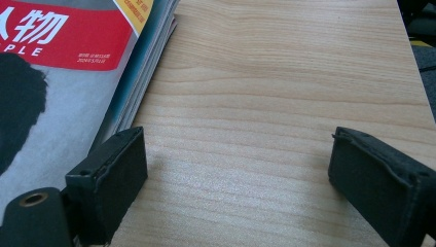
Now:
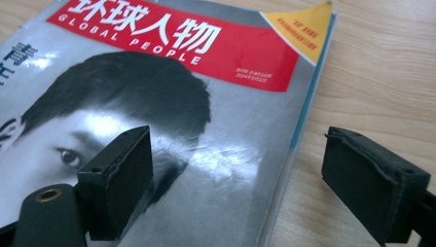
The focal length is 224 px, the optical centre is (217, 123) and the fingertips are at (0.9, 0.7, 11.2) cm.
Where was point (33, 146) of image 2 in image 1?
out of view
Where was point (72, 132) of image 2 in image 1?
out of view
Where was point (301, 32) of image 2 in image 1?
[140, 8]
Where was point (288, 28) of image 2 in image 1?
[131, 6]
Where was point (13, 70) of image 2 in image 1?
out of view
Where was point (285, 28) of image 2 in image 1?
[129, 7]
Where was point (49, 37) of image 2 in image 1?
out of view
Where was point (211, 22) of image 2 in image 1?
[58, 10]
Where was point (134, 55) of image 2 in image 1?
out of view
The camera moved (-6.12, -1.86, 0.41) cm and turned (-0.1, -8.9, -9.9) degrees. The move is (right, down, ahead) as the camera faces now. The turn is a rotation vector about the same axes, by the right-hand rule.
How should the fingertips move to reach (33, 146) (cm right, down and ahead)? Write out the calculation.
Match in image 1: out of view, so can't triangulate
Depth by eye: about 11.8 cm
Right of the camera = (x - centre x) * depth / focal length = (33 - 217) * 11.8 / 224 = -9.7 cm
Down from the camera = (y - centre y) * depth / focal length = (146 - 123) * 11.8 / 224 = 1.2 cm
Offset = (right, down, depth) - fingertips = (-9.7, 1.2, 11.8) - (0.9, 0.7, 11.2) = (-10.6, 0.5, 0.6) cm
Between the fingers? no
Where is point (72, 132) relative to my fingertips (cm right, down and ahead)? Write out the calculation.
Match in image 1: out of view, so can't triangulate
Depth by eye: about 12.0 cm
Right of the camera = (x - centre x) * depth / focal length = (72 - 217) * 12.0 / 224 = -7.8 cm
Down from the camera = (y - centre y) * depth / focal length = (132 - 123) * 12.0 / 224 = 0.5 cm
Offset = (right, down, depth) - fingertips = (-7.8, 0.5, 12.0) - (0.9, 0.7, 11.2) = (-8.7, -0.2, 0.8) cm
Between the fingers? no
